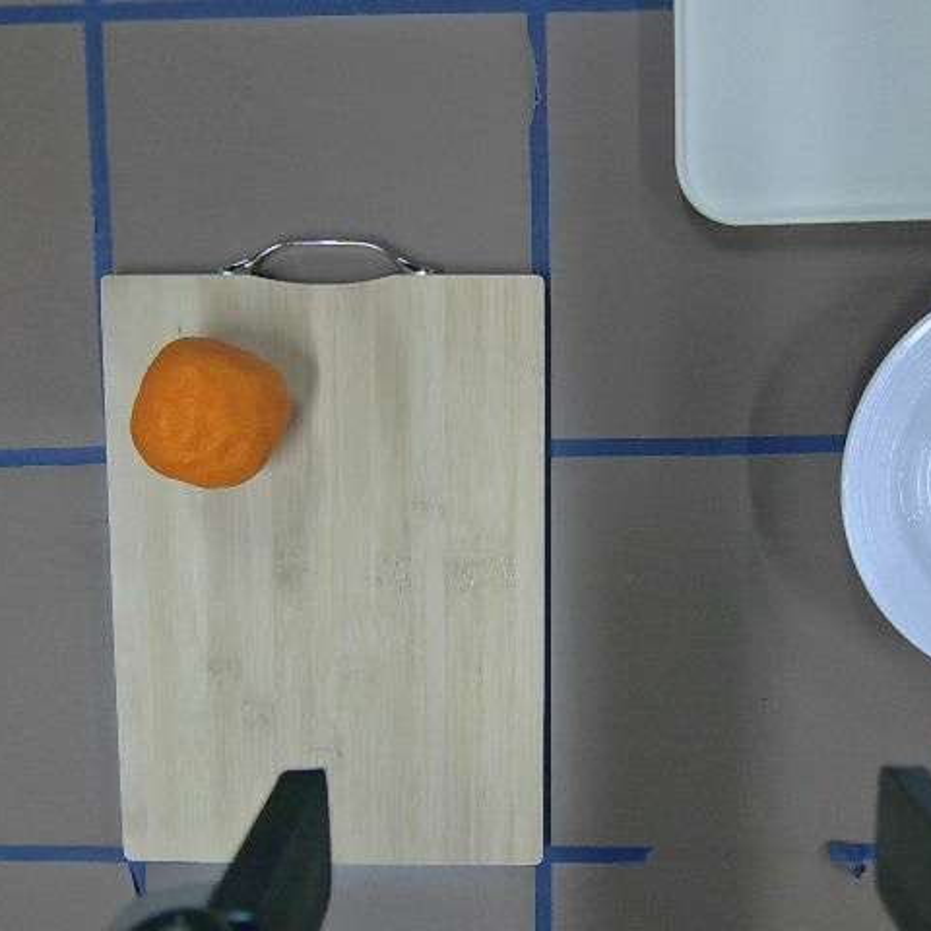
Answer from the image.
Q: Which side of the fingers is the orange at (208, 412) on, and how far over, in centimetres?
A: It comes to 16.3 cm to the left.
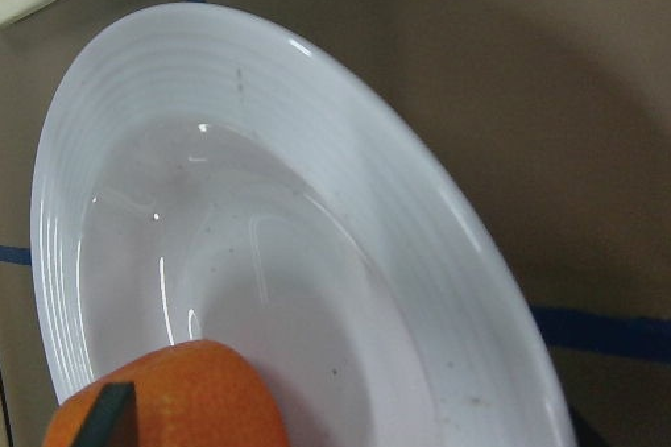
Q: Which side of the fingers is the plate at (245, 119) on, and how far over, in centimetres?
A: It comes to 1.9 cm to the left.
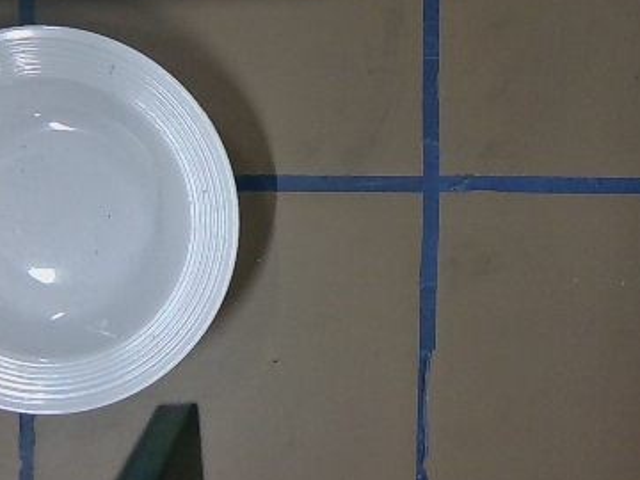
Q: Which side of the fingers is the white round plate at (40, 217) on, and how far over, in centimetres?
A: It comes to 22.2 cm to the left.
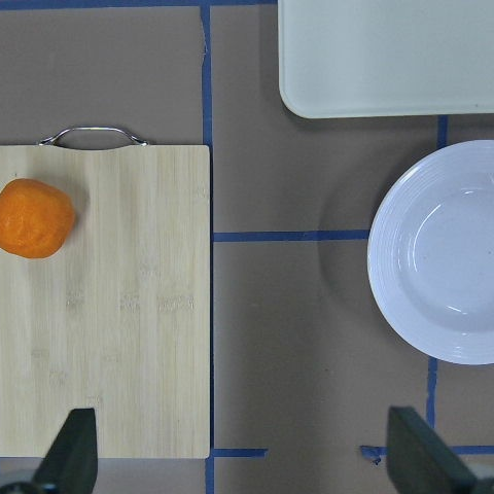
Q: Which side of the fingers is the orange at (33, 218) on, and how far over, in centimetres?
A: It comes to 16.3 cm to the left.
